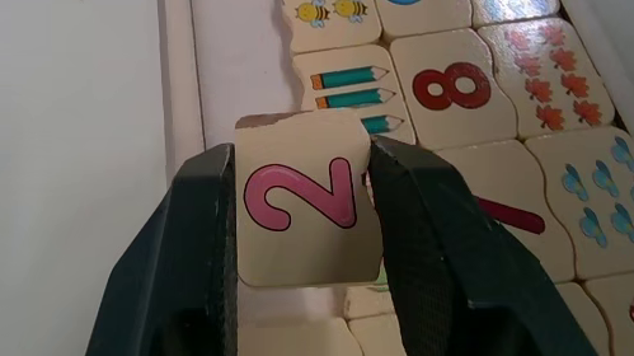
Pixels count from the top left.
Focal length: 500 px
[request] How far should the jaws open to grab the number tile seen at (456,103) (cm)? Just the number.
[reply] 2.6
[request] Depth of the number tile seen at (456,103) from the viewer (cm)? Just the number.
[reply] 13.7
